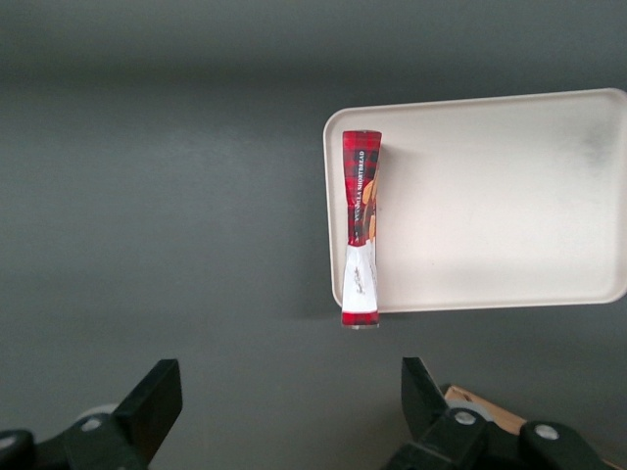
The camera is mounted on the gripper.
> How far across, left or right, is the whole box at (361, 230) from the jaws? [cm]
Right by 6.0 centimetres
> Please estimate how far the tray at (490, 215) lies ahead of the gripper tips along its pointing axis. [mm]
325 millimetres
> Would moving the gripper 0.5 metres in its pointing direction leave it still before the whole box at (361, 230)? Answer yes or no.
No
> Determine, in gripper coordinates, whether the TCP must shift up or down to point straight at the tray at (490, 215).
Up
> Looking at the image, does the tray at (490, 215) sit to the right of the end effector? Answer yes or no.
Yes
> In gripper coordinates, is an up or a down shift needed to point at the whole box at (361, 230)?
Up
